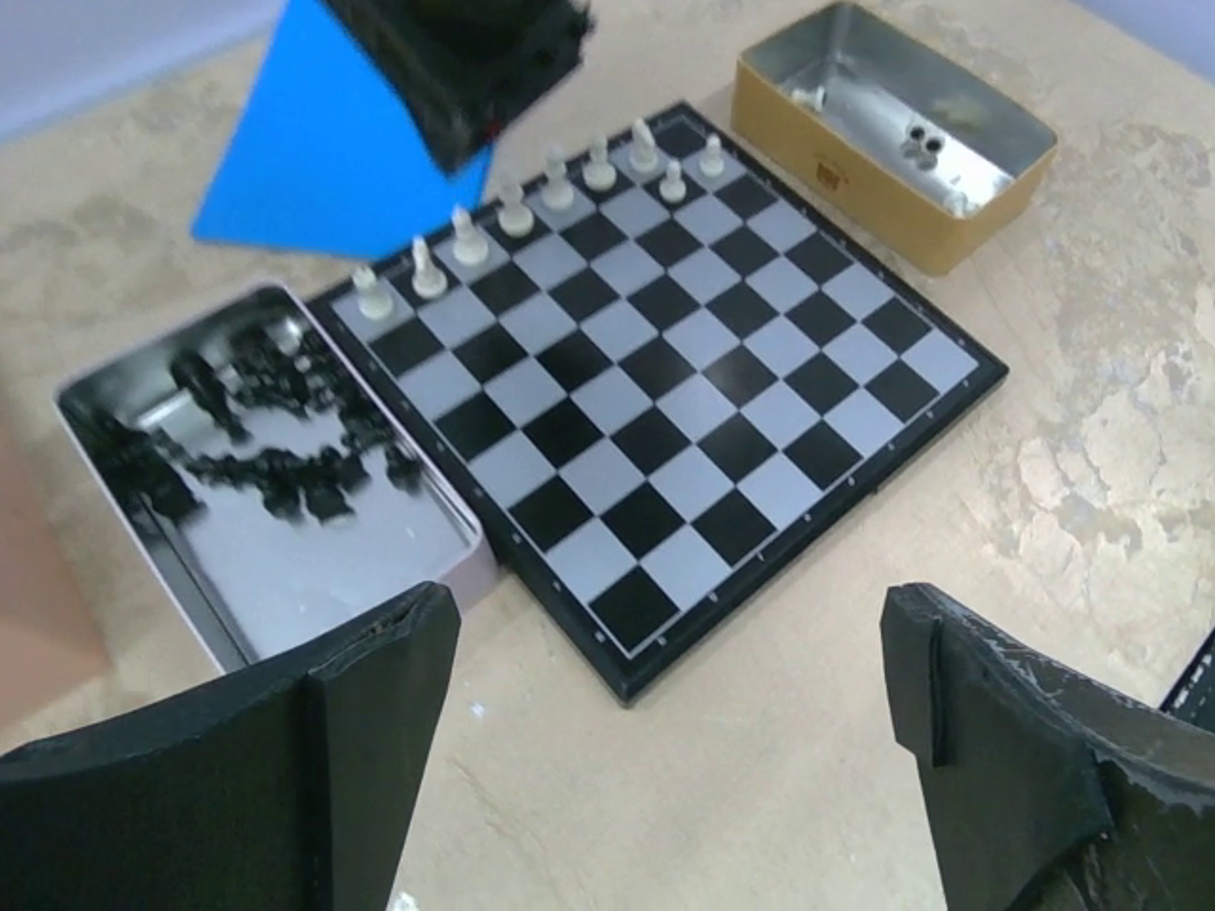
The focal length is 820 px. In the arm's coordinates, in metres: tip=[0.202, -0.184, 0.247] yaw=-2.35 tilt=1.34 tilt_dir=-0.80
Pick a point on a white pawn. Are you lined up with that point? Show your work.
White pawn: pixel (428, 279)
Spot straight below the gripper: (655, 785)
Gap right in the image ≈ -0.135 m
Gap up in the image ≈ 0.253 m
Image right, in the arm's axes = (cos(yaw), sin(yaw)) = (cos(-2.35), sin(-2.35)) = (-0.703, -0.711)
Image up, in the arm's axes = (-sin(yaw), cos(yaw)) = (0.711, -0.703)
Move = gap right * image right + gap up * image up = -0.135 * (-0.703, -0.711) + 0.253 * (0.711, -0.703) = (0.275, -0.082) m
Target = tip + move = (0.202, -0.184) + (0.275, -0.082) = (0.477, -0.266) m
Length of the move = sqrt(0.275^2 + (-0.082)^2) = 0.287 m
Lined up (within 0.02 m)? 0.287 >= 0.02, so no
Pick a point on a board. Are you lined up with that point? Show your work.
Board: pixel (667, 380)
Spot straight below the gripper: (655, 785)
Gap right in the image ≈ -0.002 m
Gap up in the image ≈ 0.202 m
Image right, in the arm's axes = (cos(yaw), sin(yaw)) = (cos(-2.35), sin(-2.35)) = (-0.703, -0.711)
Image up, in the arm's axes = (-sin(yaw), cos(yaw)) = (0.711, -0.703)
Move = gap right * image right + gap up * image up = -0.002 * (-0.703, -0.711) + 0.202 * (0.711, -0.703) = (0.145, -0.141) m
Target = tip + move = (0.202, -0.184) + (0.145, -0.141) = (0.347, -0.325) m
Length of the move = sqrt(0.145^2 + (-0.141)^2) = 0.202 m
Lined up (within 0.02 m)? 0.202 >= 0.02, so no
